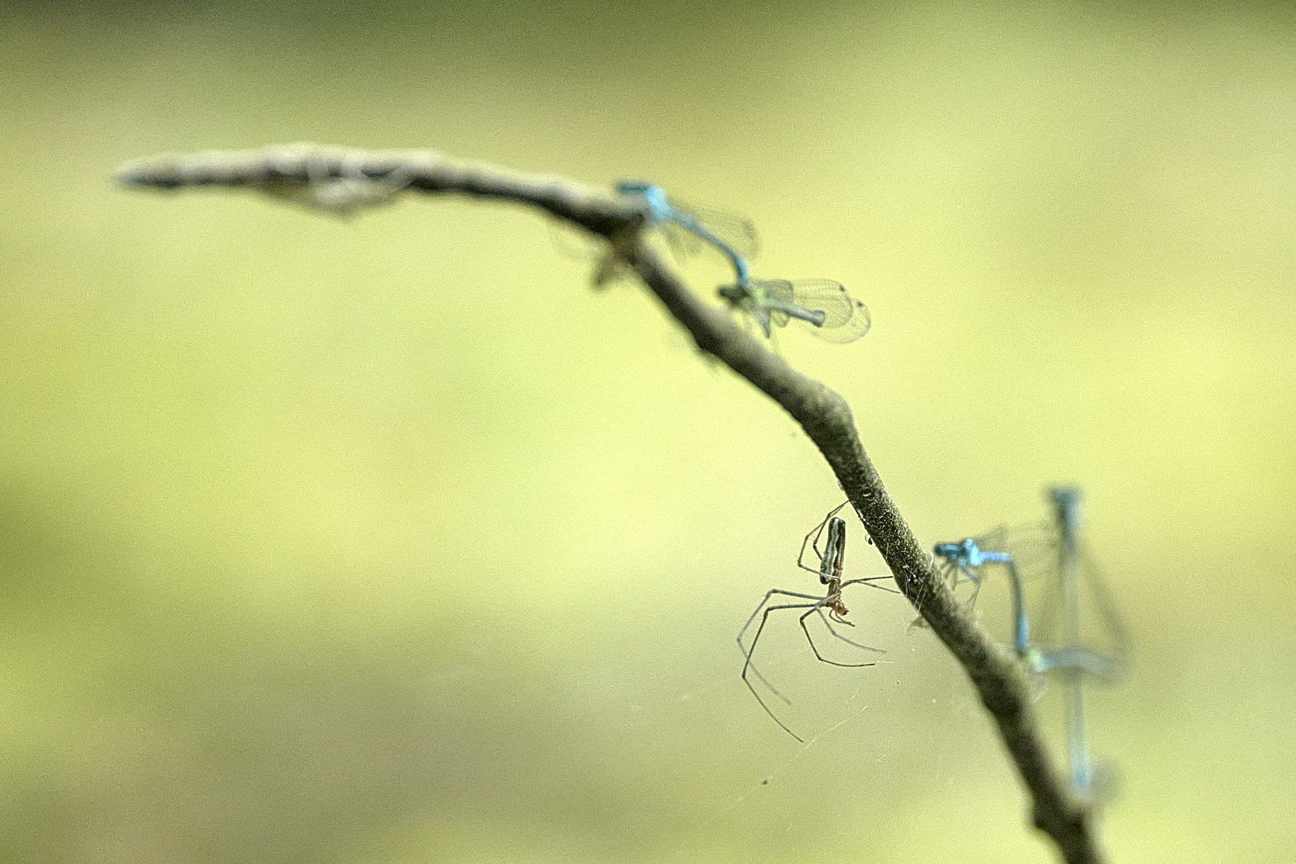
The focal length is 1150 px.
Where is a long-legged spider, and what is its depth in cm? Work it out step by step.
Pixel: (813, 606)
Opposite edges: (763, 707), (844, 503)
Span in pixels = √((844 − 763)² + (707 − 503)²) = 219 px
Actual span ≈ 2.5 cm
Depth = focal length × actual span / span in pixels = 1150 × 2.5 / 219 = 13.1 cm
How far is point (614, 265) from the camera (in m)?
0.09
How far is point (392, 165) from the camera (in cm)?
9.0
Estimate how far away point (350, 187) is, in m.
0.09
